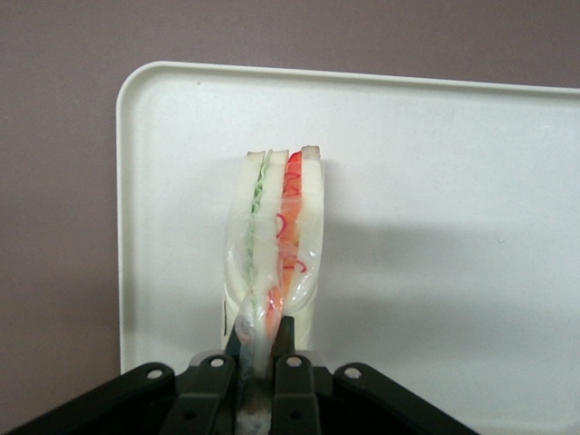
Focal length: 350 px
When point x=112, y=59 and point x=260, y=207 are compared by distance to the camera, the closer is point x=260, y=207.
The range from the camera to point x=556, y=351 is 10.8 in.
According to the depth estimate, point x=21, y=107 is 10.0 in from the camera.
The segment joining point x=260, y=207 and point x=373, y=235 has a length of 4.6 in.
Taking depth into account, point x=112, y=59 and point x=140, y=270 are 6.1 in apart.
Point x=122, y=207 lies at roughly 10.1 in from the camera.
